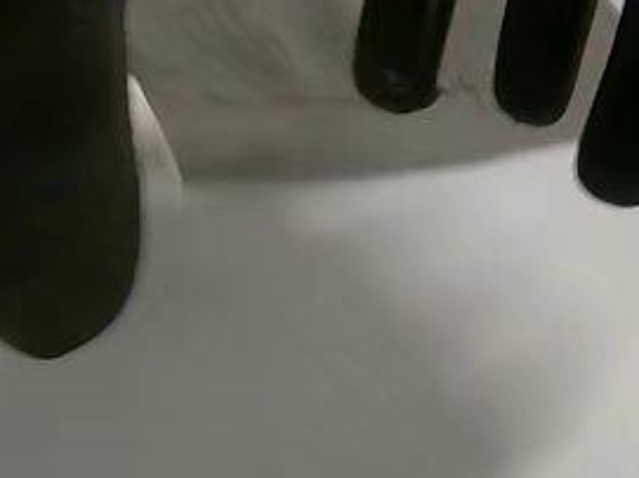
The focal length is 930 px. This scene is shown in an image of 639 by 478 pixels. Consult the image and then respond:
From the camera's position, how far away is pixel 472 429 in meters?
0.197

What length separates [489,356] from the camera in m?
0.215

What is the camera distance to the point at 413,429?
18.7cm

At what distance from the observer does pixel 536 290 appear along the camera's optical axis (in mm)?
241

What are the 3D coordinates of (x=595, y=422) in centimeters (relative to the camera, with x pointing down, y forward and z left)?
(4.5, 21.9, -6.7)

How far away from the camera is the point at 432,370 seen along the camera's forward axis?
0.202 m

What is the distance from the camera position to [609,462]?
21.2 cm

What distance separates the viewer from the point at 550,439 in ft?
0.680

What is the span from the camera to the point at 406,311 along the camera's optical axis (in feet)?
0.690

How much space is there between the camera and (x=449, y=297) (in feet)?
0.724
